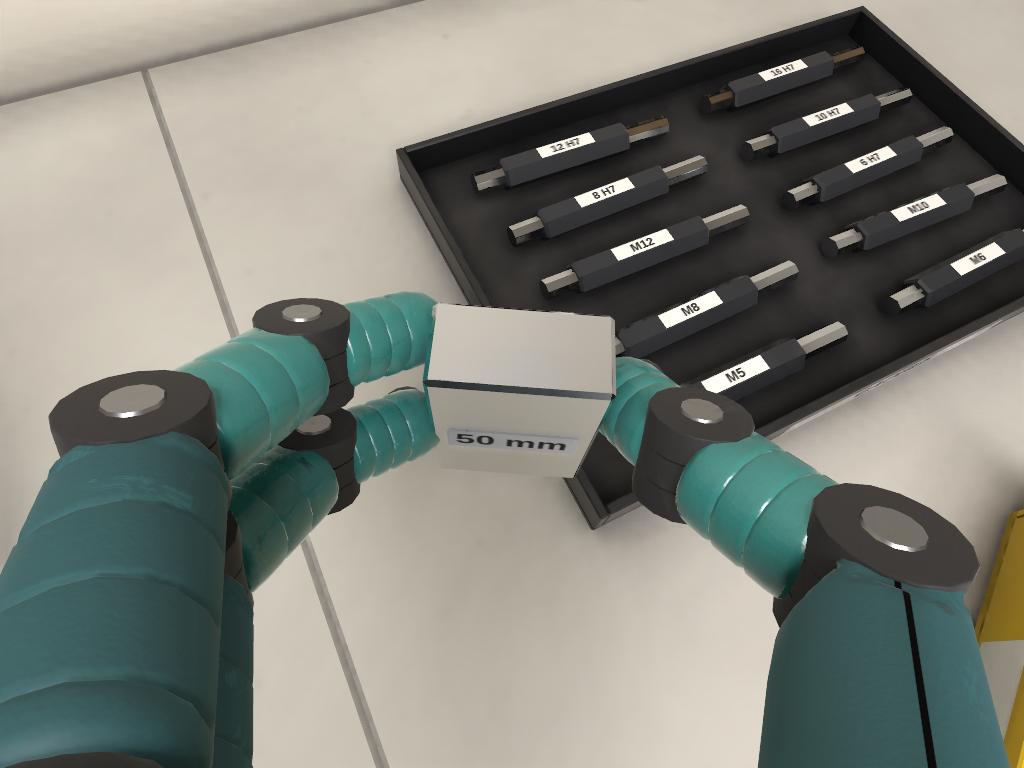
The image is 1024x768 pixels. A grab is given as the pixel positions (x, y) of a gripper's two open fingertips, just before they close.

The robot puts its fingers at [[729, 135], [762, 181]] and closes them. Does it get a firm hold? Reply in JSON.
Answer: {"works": false, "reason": "off_balance"}

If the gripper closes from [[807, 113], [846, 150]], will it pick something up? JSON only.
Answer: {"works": true}

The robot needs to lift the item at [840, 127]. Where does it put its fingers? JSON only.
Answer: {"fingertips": [[807, 111], [846, 152]]}

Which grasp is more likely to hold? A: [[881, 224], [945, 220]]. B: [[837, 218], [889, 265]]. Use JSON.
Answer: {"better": "B", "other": "too_narrow"}

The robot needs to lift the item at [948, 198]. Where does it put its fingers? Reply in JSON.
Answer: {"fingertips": [[891, 198], [937, 248]]}

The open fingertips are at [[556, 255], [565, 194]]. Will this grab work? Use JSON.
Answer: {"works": true}

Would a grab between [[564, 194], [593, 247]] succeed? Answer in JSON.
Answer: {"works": true}

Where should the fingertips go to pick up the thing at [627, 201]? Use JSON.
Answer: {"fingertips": [[593, 184], [629, 233]]}

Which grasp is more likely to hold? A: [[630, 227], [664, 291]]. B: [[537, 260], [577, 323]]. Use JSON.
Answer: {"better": "A", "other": "off_balance"}

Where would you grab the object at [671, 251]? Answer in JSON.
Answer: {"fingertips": [[629, 232], [666, 286]]}

